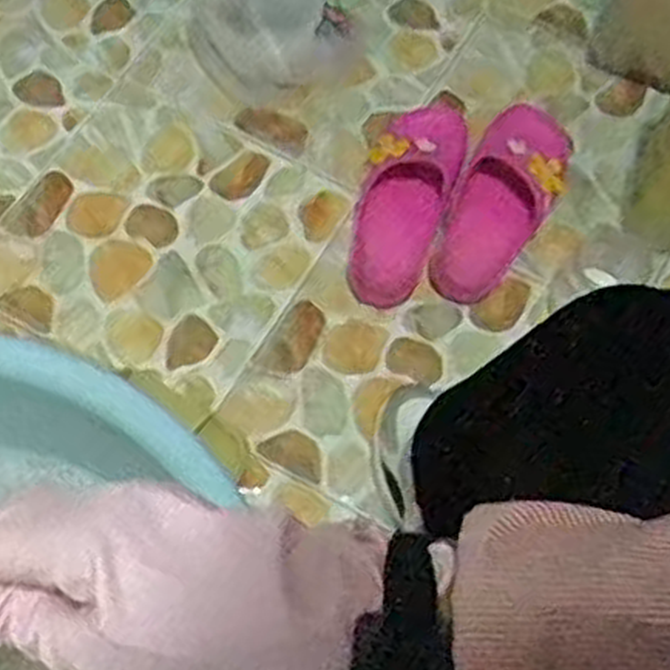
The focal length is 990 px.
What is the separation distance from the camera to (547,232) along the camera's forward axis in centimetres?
95.4

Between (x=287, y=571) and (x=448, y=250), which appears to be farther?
(x=448, y=250)

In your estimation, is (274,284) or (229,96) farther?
(229,96)

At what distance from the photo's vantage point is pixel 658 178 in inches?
37.14

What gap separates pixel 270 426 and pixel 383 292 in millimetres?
173

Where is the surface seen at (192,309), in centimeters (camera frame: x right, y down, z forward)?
(-13.7, -2.4, 94.5)

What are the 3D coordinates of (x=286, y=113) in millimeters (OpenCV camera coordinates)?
(-52, -232, 1049)

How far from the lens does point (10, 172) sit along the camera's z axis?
101.2 cm

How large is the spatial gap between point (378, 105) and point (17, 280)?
1.341ft

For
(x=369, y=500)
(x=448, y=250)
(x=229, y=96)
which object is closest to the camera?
(x=369, y=500)

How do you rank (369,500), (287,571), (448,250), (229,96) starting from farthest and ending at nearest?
(229,96) → (448,250) → (369,500) → (287,571)

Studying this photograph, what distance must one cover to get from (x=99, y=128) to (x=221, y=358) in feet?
0.975

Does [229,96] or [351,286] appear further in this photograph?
[229,96]

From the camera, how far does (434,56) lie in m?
1.057

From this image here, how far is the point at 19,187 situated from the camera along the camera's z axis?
100.5 cm

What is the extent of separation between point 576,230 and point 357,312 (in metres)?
0.223

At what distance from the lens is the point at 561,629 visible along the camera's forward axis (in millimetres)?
340

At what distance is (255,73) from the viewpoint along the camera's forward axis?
1.047 m

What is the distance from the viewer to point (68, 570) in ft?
1.127

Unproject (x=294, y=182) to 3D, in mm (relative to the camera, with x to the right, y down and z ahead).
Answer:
(-42, -154, 1008)

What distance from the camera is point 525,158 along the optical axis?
0.953 metres

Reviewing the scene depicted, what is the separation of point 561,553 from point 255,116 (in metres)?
0.779

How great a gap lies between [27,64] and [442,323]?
0.529m
